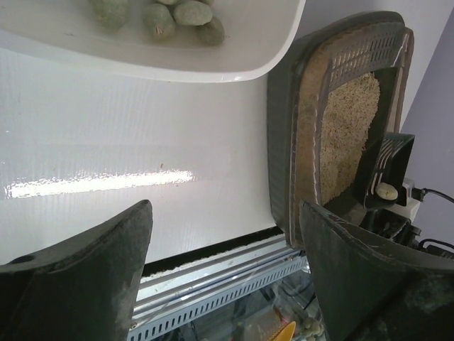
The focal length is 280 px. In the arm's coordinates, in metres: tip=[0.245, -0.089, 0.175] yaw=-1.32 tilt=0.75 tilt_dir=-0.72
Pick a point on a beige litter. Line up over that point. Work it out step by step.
Beige litter: at (350, 110)
Going straight down, the gripper lands at: (121, 127)
Gap right in the image ~ 0.376 m
Gap up in the image ~ -0.042 m (as if seen from straight overhead; perspective puts the point's pixel above the landing spot)
Image right, in the arm's axes = (cos(yaw), sin(yaw)) = (cos(-1.32), sin(-1.32)) = (0.248, -0.969)
Image up, in the arm's axes = (-sin(yaw), cos(yaw)) = (0.969, 0.248)
Move = gap right * image right + gap up * image up = 0.376 * (0.248, -0.969) + (-0.042) * (0.969, 0.248) = (0.053, -0.375) m
Target = tip + move = (0.245, -0.089) + (0.053, -0.375) = (0.298, -0.464) m
Distance to move = sqrt(0.053**2 + (-0.375)**2) = 0.379 m
Lined up to begin with (within 0.02 m)? 0.379 >= 0.02, so no
